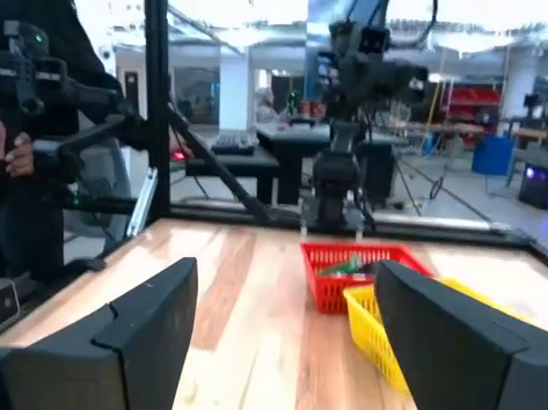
remaining fingertip advance to the yellow plastic basket near (365, 322)? Answer in inches. Leave out the unit.
=> 8.7
The yellow plastic basket near (365, 322) sideways from the fingers: how far? Answer in inches.
=> 4.1 right
